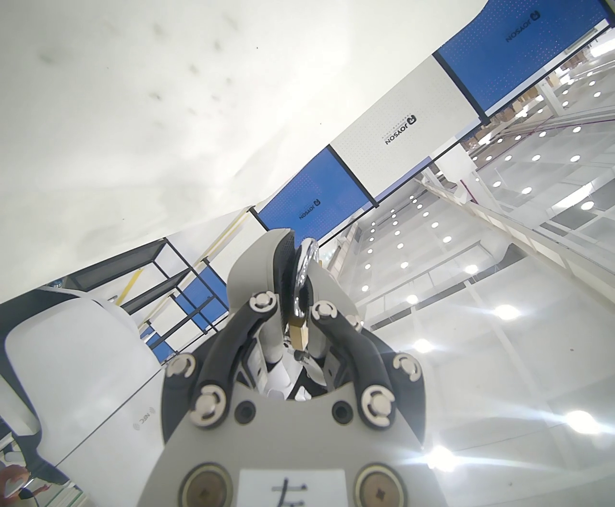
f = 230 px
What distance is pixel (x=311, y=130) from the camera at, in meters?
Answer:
I'd estimate 0.366m.
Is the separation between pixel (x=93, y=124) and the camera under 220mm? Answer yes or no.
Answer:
yes
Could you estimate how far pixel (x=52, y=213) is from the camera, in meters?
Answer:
Somewhere near 0.145m.
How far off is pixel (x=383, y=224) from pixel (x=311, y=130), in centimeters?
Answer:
I'd say 1244.5cm.
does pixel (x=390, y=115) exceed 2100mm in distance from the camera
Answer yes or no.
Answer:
yes
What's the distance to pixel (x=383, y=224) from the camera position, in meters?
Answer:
11.942m.
